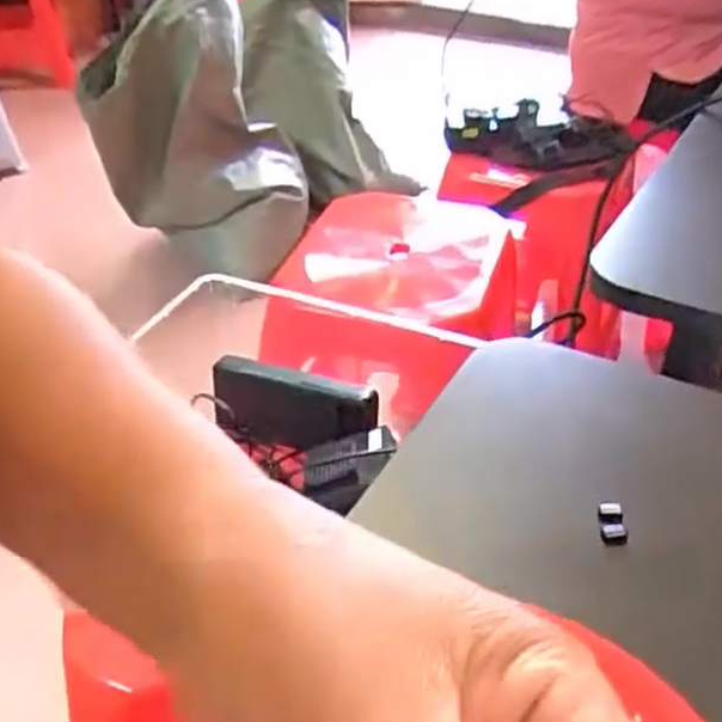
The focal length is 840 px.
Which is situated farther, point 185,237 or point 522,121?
point 185,237

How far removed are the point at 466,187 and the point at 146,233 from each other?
3.279 ft

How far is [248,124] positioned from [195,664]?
187.1cm

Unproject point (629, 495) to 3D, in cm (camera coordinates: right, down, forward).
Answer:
(13.5, 6.7, 42.0)

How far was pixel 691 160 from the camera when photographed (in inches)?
28.38

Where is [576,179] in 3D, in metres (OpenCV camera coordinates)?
(0.325, -0.273, 1.264)

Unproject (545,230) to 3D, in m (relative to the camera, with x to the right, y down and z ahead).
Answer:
(0.291, -0.207, 1.322)

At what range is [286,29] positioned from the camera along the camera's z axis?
2110 millimetres

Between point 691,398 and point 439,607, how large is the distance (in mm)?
295

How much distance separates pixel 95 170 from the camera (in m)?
2.11

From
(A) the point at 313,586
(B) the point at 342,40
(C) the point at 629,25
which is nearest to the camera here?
(A) the point at 313,586

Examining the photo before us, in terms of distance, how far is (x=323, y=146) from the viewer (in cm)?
219.7

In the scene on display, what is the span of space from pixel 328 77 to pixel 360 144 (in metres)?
0.24

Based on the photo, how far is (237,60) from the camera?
1.75 meters

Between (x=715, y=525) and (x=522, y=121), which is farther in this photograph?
(x=522, y=121)

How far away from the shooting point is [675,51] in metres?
1.42

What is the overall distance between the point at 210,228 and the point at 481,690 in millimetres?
1814

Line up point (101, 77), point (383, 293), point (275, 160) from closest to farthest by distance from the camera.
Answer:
1. point (383, 293)
2. point (101, 77)
3. point (275, 160)

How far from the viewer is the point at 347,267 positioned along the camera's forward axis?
3.394 feet

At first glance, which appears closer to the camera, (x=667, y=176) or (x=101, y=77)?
(x=667, y=176)

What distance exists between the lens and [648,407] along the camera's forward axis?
1.351 ft

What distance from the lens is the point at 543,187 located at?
1262 mm

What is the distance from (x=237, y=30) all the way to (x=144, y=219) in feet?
1.83
